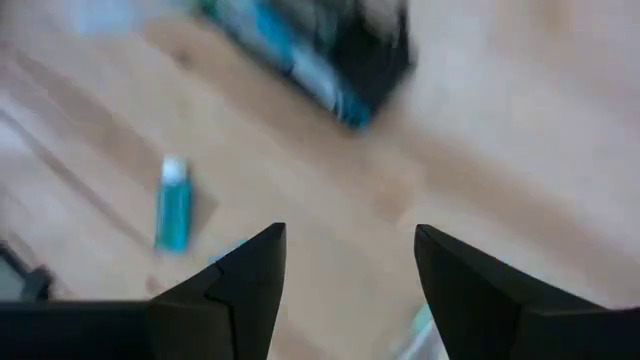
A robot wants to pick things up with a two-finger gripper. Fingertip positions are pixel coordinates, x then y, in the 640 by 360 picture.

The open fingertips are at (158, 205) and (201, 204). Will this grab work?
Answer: Yes

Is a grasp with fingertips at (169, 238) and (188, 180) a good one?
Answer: No

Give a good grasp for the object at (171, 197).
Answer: [[156, 193], [202, 227]]

